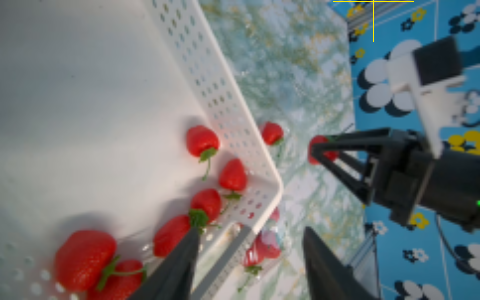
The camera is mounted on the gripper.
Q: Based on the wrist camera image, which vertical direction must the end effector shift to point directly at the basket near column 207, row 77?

up

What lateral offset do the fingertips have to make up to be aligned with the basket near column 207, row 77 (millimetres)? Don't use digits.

left: forty-eight millimetres

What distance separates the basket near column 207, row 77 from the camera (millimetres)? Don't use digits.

two hundred two millimetres

